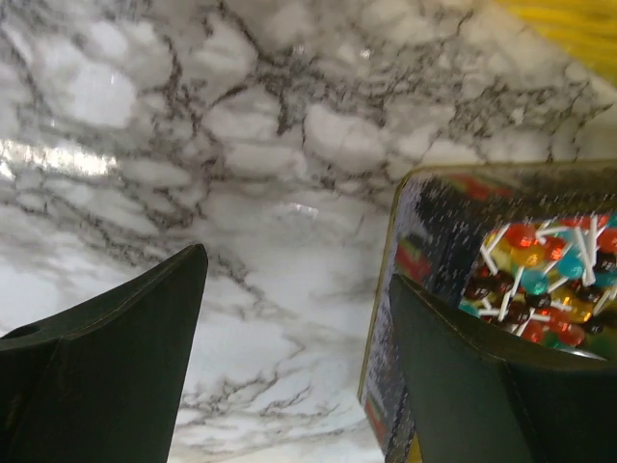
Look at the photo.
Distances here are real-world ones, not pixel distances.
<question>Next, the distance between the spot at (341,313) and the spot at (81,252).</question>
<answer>5 inches.</answer>
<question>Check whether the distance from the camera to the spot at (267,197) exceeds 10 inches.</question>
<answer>No.</answer>
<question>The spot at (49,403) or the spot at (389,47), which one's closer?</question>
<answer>The spot at (49,403).</answer>
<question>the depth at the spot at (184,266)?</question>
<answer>5 inches.</answer>
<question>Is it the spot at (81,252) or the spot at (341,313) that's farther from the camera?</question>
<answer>The spot at (341,313).</answer>
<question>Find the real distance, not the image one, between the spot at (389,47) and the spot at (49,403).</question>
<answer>6 inches.</answer>
